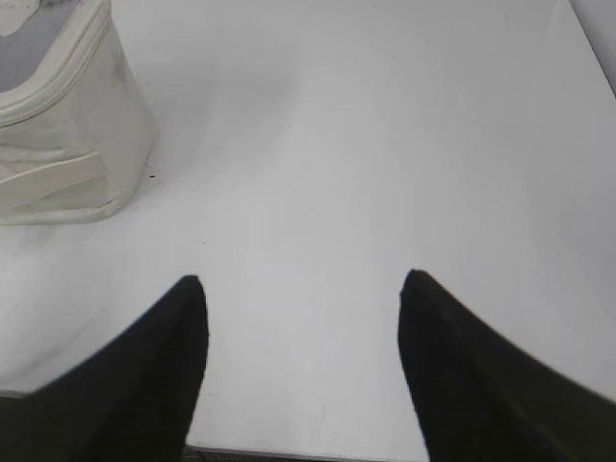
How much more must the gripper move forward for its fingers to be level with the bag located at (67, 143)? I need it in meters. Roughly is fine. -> 0.21
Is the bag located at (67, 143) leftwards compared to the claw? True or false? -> True
